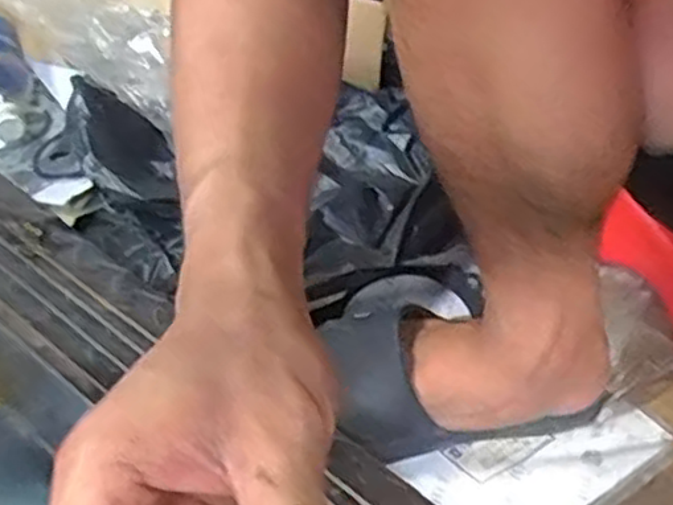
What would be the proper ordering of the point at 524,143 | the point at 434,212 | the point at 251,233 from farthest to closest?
the point at 434,212, the point at 524,143, the point at 251,233

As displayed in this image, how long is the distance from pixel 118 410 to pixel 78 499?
2.5 centimetres

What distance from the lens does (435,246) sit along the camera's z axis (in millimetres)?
663

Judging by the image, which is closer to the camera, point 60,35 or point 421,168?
point 421,168

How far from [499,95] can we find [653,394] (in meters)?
0.344

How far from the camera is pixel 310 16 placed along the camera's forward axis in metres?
0.381

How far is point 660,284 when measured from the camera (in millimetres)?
567

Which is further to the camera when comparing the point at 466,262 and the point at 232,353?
the point at 466,262

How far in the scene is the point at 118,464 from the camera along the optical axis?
21.4 centimetres

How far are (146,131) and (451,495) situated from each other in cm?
38.9

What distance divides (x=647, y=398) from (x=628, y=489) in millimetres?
70

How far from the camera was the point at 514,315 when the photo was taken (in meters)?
0.475

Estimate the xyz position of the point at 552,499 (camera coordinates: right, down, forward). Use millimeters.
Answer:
(141, 162, 550)

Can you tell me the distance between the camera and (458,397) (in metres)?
0.519

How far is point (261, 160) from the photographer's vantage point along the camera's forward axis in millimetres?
313

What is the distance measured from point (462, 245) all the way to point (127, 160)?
280 mm

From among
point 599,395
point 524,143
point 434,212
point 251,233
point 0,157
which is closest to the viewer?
point 251,233

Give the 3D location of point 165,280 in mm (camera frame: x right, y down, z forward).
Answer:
(-125, 21, 609)

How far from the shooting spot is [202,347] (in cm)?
23.8

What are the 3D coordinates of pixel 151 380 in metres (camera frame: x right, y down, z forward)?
(-0.051, 0.035, 0.231)

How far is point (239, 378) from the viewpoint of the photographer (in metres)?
0.230

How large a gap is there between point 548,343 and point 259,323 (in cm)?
28.1

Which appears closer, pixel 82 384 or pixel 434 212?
pixel 82 384
